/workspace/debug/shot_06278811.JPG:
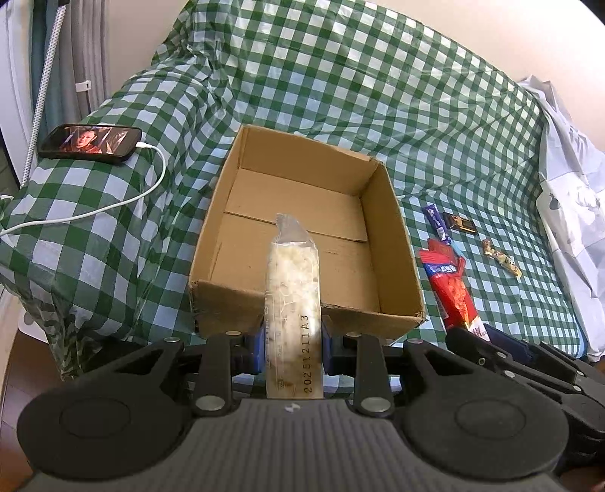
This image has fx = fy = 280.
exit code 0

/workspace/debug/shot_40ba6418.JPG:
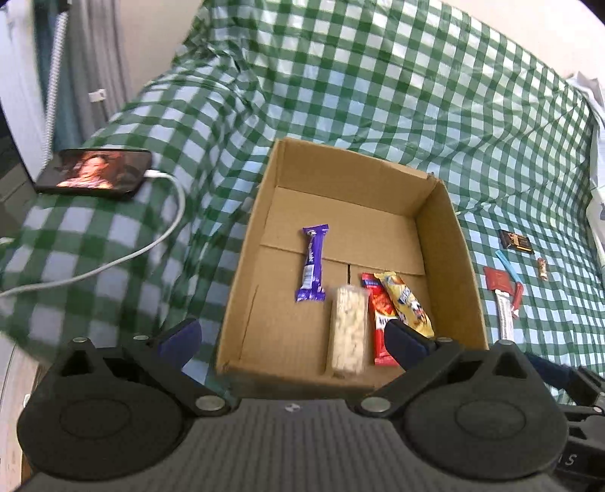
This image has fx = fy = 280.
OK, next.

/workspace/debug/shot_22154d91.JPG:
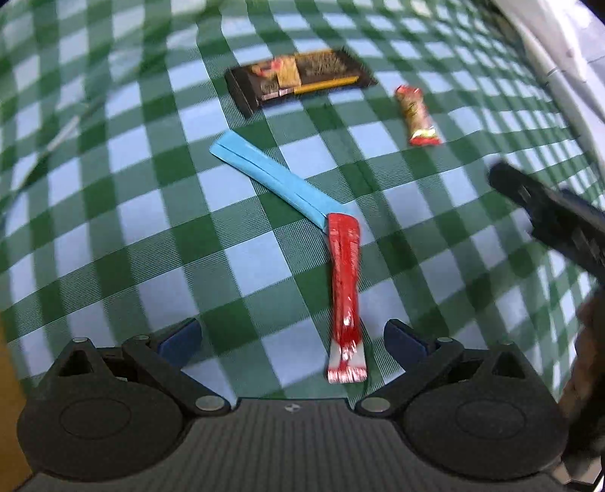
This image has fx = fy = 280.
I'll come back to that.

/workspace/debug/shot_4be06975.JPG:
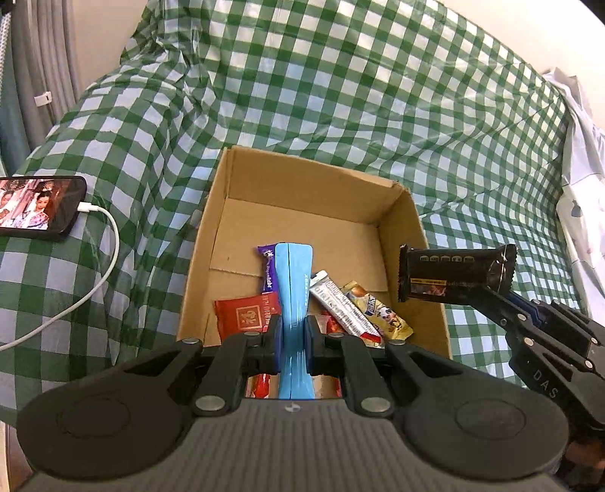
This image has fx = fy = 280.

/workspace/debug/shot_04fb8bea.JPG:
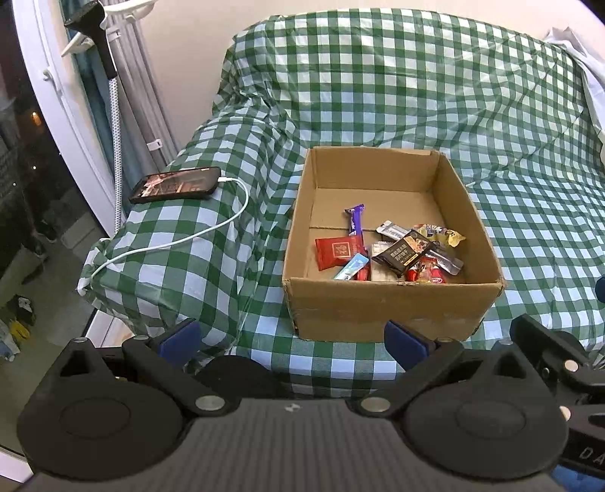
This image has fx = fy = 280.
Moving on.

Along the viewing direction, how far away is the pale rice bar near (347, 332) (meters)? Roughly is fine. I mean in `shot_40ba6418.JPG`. 0.32
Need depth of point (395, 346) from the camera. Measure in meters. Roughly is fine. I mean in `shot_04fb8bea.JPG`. 0.12
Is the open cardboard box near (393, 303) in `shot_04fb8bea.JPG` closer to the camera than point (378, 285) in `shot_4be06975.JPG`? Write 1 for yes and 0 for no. 1
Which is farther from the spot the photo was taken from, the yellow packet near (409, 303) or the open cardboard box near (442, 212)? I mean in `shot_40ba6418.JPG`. open cardboard box
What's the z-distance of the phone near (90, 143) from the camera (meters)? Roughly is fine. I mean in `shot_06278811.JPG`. 0.29
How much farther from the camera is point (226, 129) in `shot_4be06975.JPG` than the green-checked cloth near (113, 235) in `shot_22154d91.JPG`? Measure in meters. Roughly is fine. 0.39
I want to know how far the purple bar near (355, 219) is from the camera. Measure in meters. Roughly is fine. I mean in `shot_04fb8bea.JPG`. 0.49
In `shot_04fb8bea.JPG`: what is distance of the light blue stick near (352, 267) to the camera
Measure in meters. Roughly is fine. 0.43
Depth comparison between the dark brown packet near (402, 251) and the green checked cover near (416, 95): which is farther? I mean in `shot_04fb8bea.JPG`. green checked cover
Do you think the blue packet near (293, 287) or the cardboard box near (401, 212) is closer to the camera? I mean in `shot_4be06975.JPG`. blue packet
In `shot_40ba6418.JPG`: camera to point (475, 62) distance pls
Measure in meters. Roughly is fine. 0.46
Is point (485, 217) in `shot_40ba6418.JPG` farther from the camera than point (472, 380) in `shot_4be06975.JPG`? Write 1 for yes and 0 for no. 1
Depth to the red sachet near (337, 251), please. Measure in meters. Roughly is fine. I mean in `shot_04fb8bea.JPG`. 0.45
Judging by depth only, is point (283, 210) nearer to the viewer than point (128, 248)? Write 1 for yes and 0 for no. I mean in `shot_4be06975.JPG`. 0
